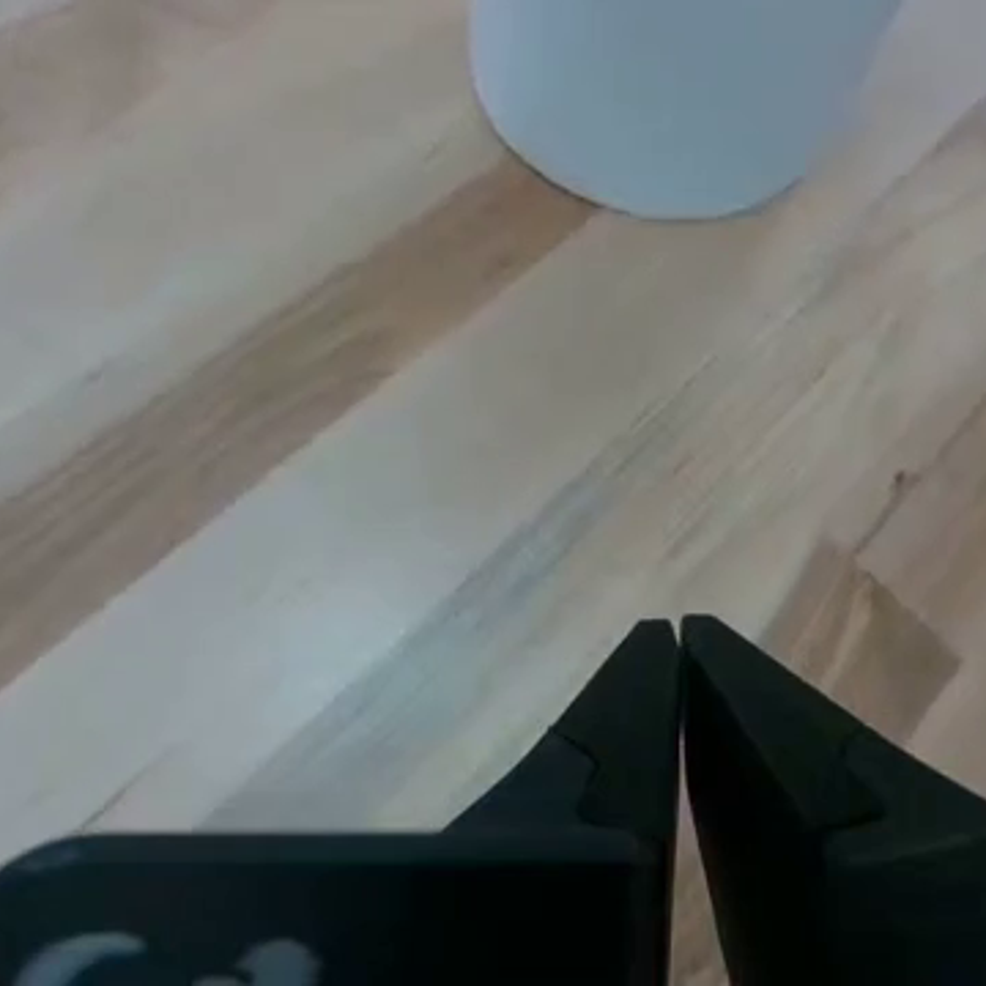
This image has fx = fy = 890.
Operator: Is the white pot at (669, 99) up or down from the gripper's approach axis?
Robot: up
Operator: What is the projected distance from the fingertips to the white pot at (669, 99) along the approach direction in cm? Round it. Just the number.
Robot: 10
